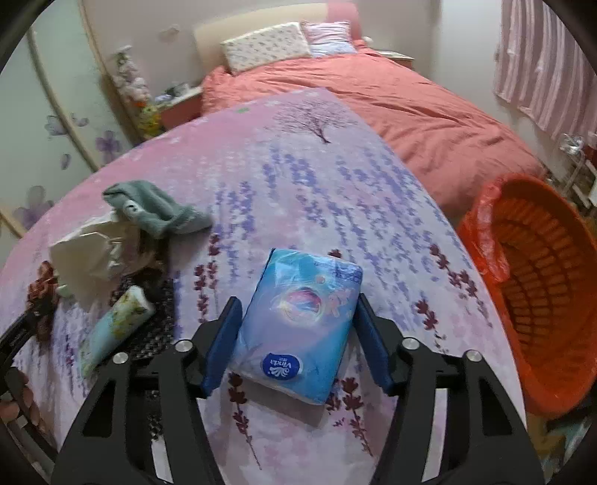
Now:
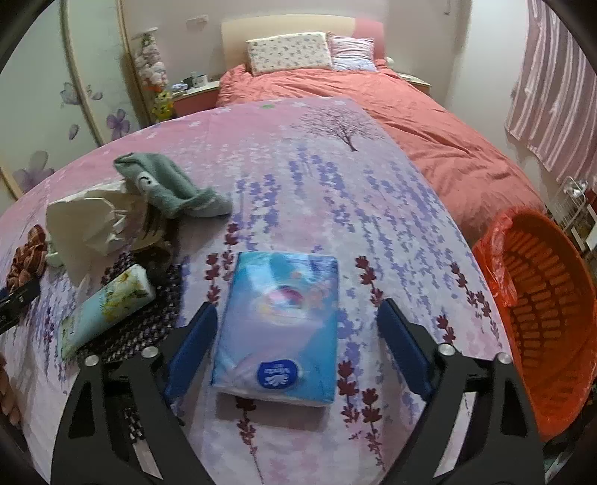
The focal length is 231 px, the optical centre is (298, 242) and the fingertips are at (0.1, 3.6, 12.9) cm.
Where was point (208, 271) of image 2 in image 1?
[196, 282]
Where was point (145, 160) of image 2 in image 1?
[130, 189]
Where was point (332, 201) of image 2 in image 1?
[305, 198]
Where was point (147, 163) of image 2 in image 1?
[132, 191]
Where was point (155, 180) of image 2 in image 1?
[139, 206]
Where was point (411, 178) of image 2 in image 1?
[385, 162]
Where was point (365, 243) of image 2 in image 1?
[338, 236]
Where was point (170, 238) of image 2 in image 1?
[161, 257]
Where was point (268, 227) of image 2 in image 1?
[246, 234]
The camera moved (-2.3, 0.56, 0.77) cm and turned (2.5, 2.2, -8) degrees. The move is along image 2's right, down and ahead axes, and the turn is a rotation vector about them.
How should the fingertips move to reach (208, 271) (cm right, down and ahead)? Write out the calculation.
Same point in image 1: (196, 282)
Lens distortion: too large to triangulate
Depth by eye: about 13.4 cm
Right of the camera: about -5.6 cm
Down from the camera: about 1.8 cm
From the fingertips = (right, down, depth) - fingertips = (-5.6, 1.8, 13.4) - (0.1, 3.6, 12.9) = (-5.7, -1.8, 0.5) cm
Between the fingers? no
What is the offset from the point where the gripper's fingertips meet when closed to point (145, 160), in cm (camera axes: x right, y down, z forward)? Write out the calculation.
Same point in image 1: (130, 189)
Lens distortion: too large to triangulate
Depth by eye: about 14.4 cm
Right of the camera: about -12.1 cm
Down from the camera: about -6.5 cm
From the fingertips = (right, down, depth) - fingertips = (-12.1, -6.5, 14.4) - (0.1, 3.6, 12.9) = (-12.2, -10.1, 1.5) cm
Between the fingers? no
